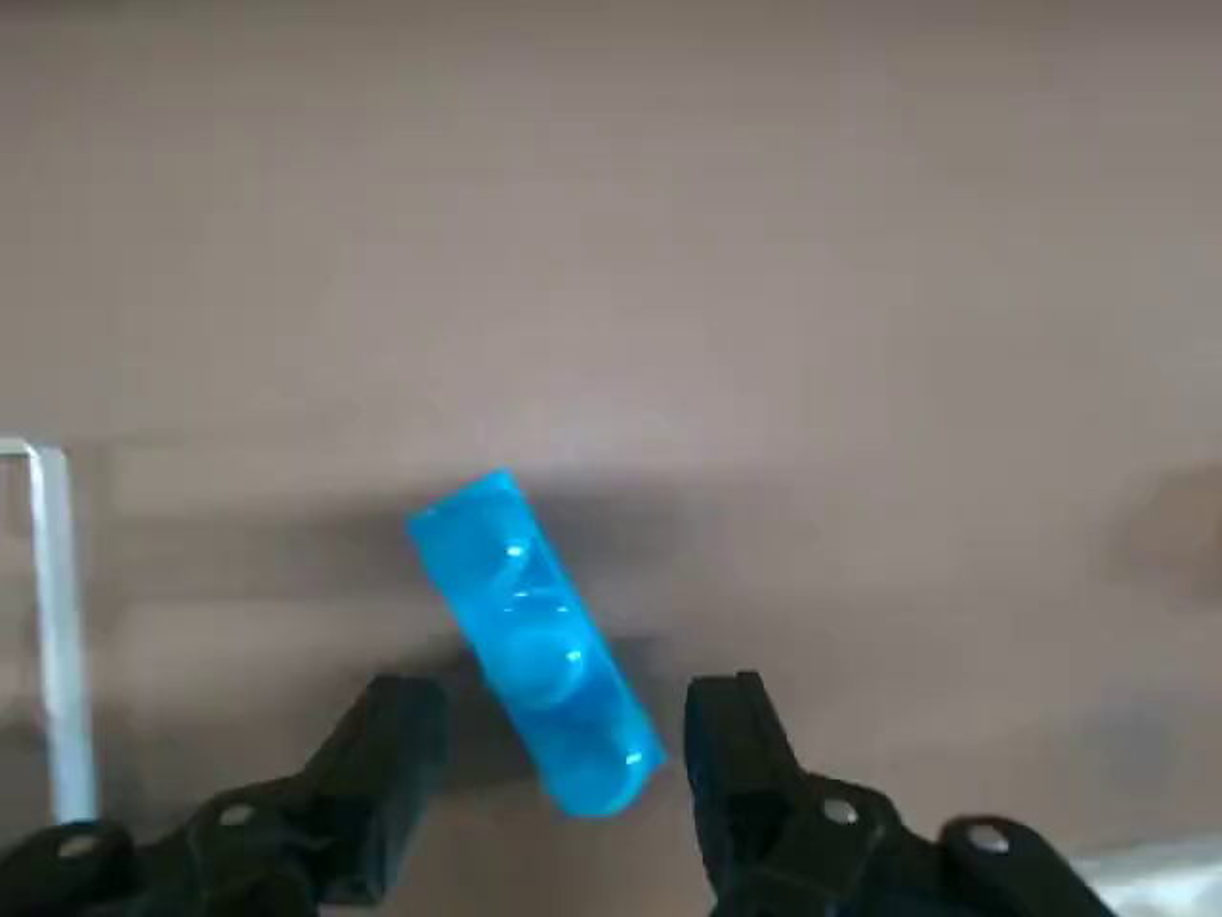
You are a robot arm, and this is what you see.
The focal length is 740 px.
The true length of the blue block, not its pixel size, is 9.3 centimetres.
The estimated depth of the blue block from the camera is 18.7 centimetres.
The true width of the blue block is 3.2 centimetres.
